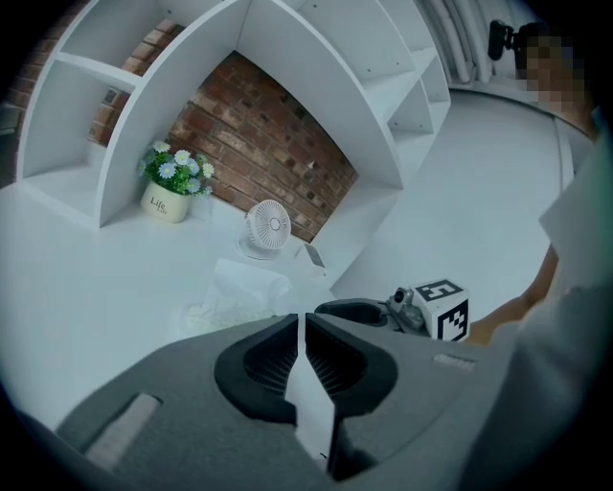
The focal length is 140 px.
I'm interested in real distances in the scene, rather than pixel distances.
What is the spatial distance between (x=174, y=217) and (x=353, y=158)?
666 mm

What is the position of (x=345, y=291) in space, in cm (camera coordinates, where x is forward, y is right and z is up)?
(86.8, 26.4, -30.1)

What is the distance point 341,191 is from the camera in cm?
74.0

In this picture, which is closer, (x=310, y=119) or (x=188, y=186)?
(x=188, y=186)

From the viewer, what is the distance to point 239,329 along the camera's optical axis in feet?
0.258

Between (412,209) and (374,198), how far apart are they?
36.9cm

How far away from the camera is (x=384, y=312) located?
181 millimetres

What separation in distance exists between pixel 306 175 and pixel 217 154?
1.184 ft

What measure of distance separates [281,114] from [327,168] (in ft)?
1.005

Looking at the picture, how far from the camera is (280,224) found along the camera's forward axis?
44.7 centimetres

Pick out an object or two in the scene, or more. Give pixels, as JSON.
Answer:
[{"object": "pack", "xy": [235, 294]}]

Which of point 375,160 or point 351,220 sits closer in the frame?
point 375,160

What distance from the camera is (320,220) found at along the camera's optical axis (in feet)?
2.564

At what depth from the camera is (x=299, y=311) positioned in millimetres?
378

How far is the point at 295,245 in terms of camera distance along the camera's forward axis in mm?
661

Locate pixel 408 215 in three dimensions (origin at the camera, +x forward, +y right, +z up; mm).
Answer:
(726, 612, 164)

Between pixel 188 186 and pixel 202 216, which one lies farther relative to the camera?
pixel 202 216

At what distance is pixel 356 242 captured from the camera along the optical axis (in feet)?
1.866
